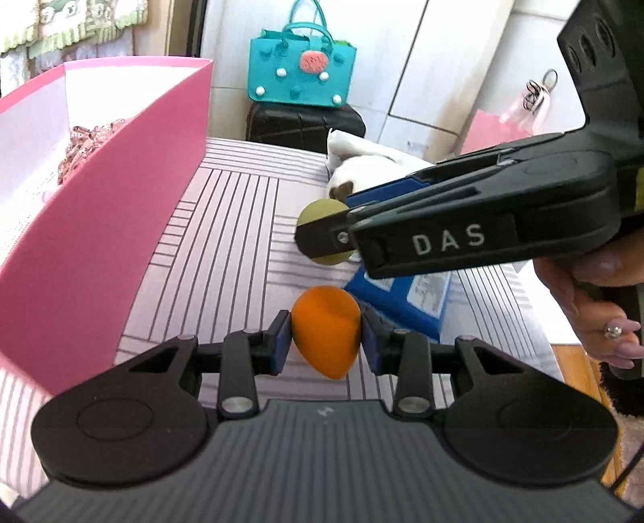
Which is the more faraway one, the surface at (308, 109) or the surface at (526, 240)?
the surface at (308, 109)

Report the point-to-point distance between the surface at (313, 231) and the surface at (177, 120). [cm]
14.8 centimetres

How far is the surface at (313, 231) from where the picture was taken (cm)?
13.5 centimetres

The surface at (526, 240) and the surface at (110, 252): distance (cm)?
17.5 centimetres

Along the viewing direction, how far away is the surface at (136, 258) (cm)?
16.8 centimetres

Note to self: check how much farther the surface at (177, 120) is from the camera than the surface at (110, 252). [cm]
6.3 centimetres

depth of the surface at (134, 283)
[cm]
16.9 centimetres

Calculate the distance from the surface at (308, 109) to the surface at (136, 258). [cm]
77.9 centimetres

